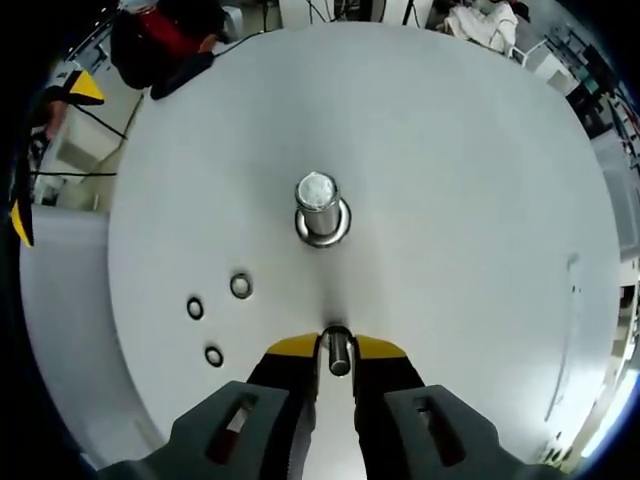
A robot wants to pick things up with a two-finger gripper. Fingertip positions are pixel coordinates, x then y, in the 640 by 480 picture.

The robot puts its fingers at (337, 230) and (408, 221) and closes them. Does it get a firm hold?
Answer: No

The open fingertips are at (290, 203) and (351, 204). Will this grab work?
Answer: Yes

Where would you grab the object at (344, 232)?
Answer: [[283, 220], [357, 206]]

